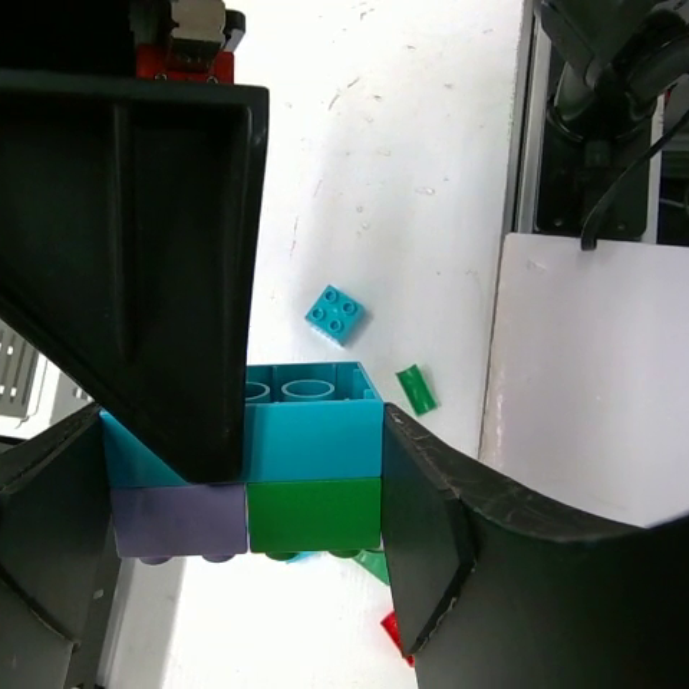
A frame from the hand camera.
1. In a nearest-first ordering of the light blue lego at column 336, row 315 and the lilac brick at column 180, row 520 by distance from the camera, would placing the lilac brick at column 180, row 520 second be correct or wrong?
Options: wrong | correct
wrong
2. Viewed in portrait after a clockwise quarter-turn, does the lilac brick at column 180, row 520 lie toward the top or bottom?
Options: bottom | top
top
3. Suppose the green brick at column 307, row 516 stays put and the lilac brick at column 180, row 520 gets nudged toward it. Seen from the camera, does the lilac brick at column 180, row 520 slide right or left?
Options: right | left
right
